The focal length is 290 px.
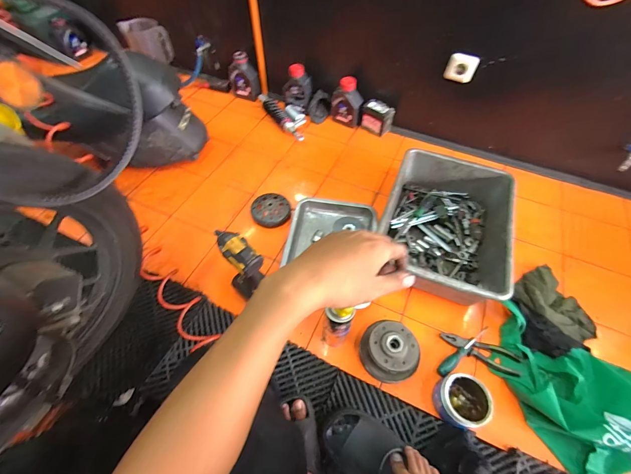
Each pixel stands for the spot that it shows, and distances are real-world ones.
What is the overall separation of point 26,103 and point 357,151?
1.01 metres

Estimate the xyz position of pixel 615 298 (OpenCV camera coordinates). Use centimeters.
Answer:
(85.6, 17.4, 83.3)

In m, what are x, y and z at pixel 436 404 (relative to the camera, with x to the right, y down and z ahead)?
(0.272, 0.379, 0.660)

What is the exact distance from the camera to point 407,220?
0.93 m

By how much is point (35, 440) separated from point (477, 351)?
1044mm

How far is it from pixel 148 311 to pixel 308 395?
0.49 metres

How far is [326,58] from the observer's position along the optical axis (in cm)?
126.9

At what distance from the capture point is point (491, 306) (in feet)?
2.70

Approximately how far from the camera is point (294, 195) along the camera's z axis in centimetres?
110.0

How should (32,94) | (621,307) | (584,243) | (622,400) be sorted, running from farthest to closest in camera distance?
(584,243) → (621,307) → (622,400) → (32,94)

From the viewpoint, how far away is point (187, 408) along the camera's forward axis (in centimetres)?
22.7

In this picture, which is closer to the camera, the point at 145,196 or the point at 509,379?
the point at 509,379

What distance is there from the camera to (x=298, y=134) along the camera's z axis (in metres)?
1.20

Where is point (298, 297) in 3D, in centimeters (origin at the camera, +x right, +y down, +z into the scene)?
(-1.4, 5.0, 24.3)

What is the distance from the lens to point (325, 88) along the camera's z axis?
4.469 ft

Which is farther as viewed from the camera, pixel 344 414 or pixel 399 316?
pixel 399 316

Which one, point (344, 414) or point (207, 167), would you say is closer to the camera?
point (344, 414)

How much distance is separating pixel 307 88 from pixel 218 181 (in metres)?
0.55

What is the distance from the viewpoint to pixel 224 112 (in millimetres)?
1352

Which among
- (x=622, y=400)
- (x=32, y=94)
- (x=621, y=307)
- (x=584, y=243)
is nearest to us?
(x=32, y=94)

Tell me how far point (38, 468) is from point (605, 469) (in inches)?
47.88

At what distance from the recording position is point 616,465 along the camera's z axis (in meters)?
0.62

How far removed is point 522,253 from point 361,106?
2.609 ft
